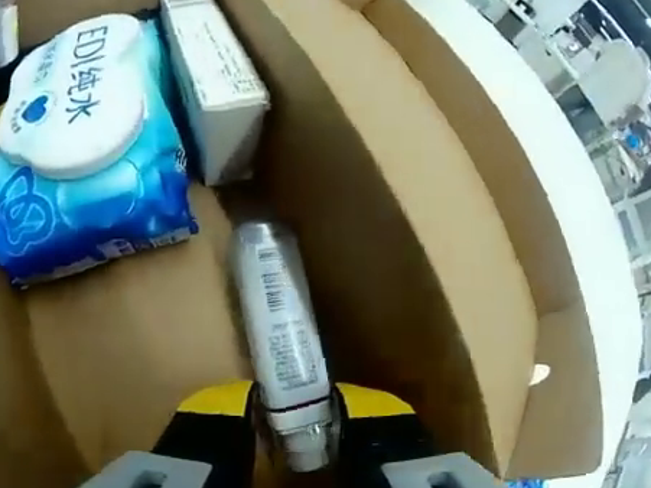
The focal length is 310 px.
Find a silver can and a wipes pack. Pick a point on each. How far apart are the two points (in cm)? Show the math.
Silver can: at (276, 315), depth ≈ 9.9 cm
Wipes pack: at (82, 140), depth ≈ 8.7 cm
Offset across the image ≈ 9.3 cm
Depth offset = 9.9 - 8.7 = 1.2 cm
Distance = √(offset across the image² + depth offset²) = √(9.3² + 1.2²) = 9.4 cm
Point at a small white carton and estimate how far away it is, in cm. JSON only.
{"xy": [212, 77], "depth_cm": 10.4}
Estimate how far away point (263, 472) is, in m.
0.118
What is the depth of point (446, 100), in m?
0.176
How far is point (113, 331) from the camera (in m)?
0.123
